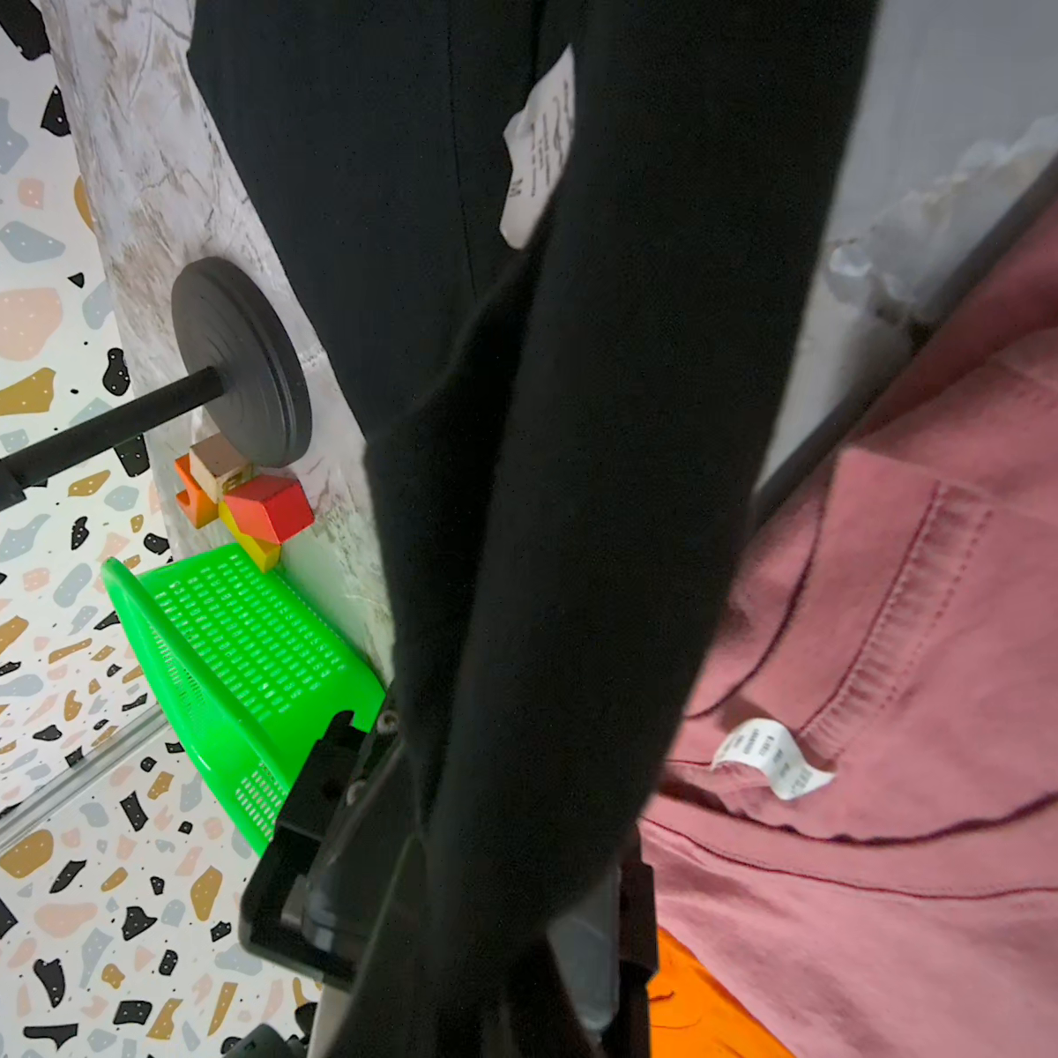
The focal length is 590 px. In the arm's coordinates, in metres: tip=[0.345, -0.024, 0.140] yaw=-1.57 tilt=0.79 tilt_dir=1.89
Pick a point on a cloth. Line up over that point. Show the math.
Cloth: pixel (1024, 611)
Where the gripper would land: (762, 519)
Offset right in the picture: about 0.053 m
Offset up in the picture: about 0.012 m (measured in the arm's xy plane; from this camera angle, the point appears below the landing spot)
Picture right, in the arm's axes = (cos(yaw), sin(yaw)) = (cos(-1.57), sin(-1.57)) = (0.001, -1.000)
Picture up, in the arm's axes = (-sin(yaw), cos(yaw)) = (1.000, 0.001)
Move = offset right * picture right + offset up * picture up = 0.053 * (0.001, -1.000) + 0.012 * (1.000, 0.001) = (0.012, -0.053) m
Target = tip + move = (0.345, -0.024) + (0.012, -0.053) = (0.357, -0.077) m
Distance to move = sqrt(0.012^2 + (-0.053)^2) = 0.054 m
Already lined up (within 0.02 m)? 0.054 >= 0.02, so no
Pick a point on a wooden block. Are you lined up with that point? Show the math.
Wooden block: pixel (272, 509)
Where the gripper would land: (762, 519)
Offset right in the picture: about -0.253 m
Offset up in the picture: about -0.123 m
Picture right, in the arm's axes = (cos(yaw), sin(yaw)) = (cos(-1.57), sin(-1.57)) = (0.001, -1.000)
Picture up, in the arm's axes = (-sin(yaw), cos(yaw)) = (1.000, 0.001)
Move = offset right * picture right + offset up * picture up = -0.253 * (0.001, -1.000) + (-0.123) * (1.000, 0.001) = (-0.123, 0.253) m
Target = tip + move = (0.345, -0.024) + (-0.123, 0.253) = (0.222, 0.229) m
Distance to move = sqrt((-0.123)^2 + 0.253^2) = 0.281 m
Lined up (within 0.02 m)? 0.281 >= 0.02, so no
